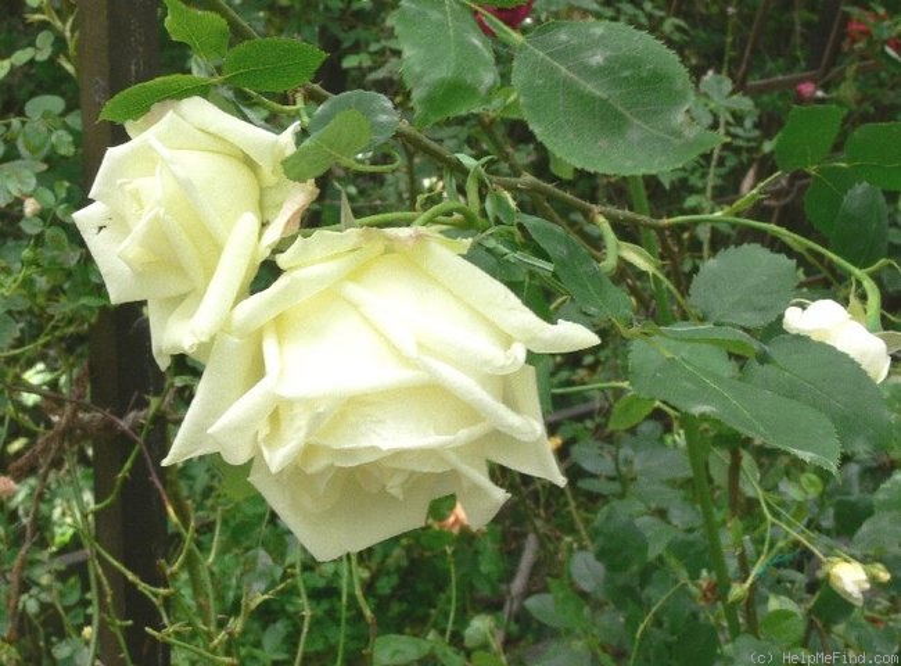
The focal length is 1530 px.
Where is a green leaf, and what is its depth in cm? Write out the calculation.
Position in the image: (729, 398)
Edge pixels: (630, 351), (837, 451)
Size in pixels = √((837 − 630)² + (451 − 351)²) = 230 px
Physical size ≈ 5.6 cm
Distance from the camera = focal length × physical size / size in pixels = 1530 × 5.6 / 230 = 37.3 cm
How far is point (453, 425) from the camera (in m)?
0.35
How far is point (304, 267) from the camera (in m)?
0.35
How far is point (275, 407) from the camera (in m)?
0.35
